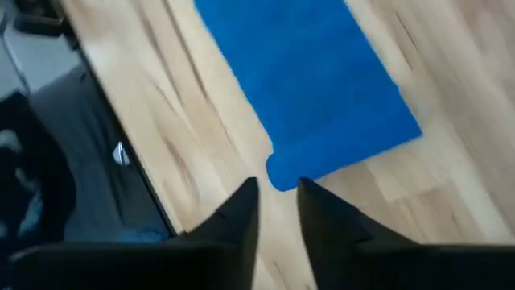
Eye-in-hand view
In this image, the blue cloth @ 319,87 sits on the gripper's right.
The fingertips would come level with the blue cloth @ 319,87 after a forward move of 9.8 cm.
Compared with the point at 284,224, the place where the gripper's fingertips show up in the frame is higher.
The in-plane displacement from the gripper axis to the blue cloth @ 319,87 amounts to 3.5 cm to the right and 2.7 cm up.
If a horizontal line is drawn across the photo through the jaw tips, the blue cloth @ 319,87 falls above it.
